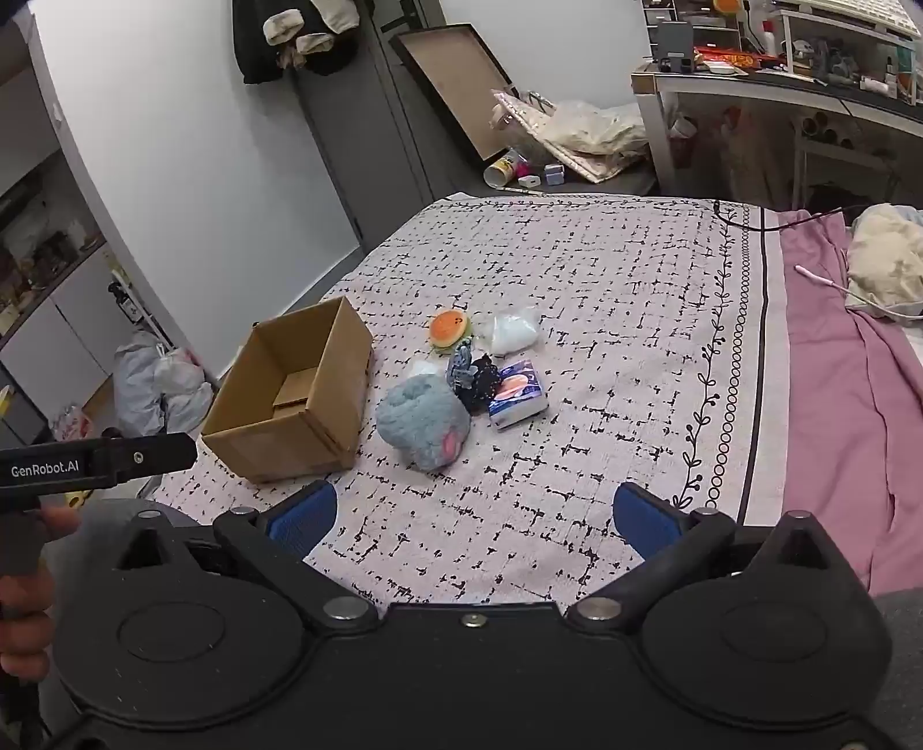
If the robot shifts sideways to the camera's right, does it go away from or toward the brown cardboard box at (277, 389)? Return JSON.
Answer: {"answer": "away from"}
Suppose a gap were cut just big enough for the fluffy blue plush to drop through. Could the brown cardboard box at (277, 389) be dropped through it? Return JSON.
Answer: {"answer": "no"}
